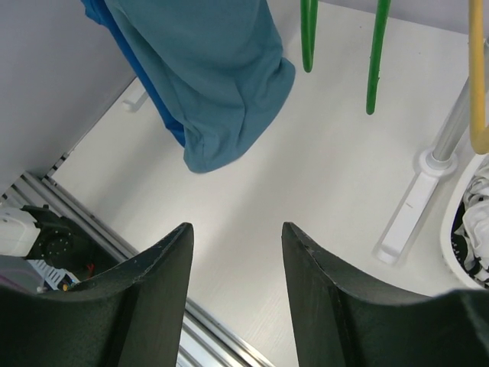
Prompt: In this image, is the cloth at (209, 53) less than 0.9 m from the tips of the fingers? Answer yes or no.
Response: Yes

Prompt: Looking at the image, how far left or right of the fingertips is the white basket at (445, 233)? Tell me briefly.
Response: 0.261 m right, approximately.

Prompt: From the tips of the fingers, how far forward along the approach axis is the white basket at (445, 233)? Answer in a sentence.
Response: The white basket at (445, 233) is 0.115 m ahead.

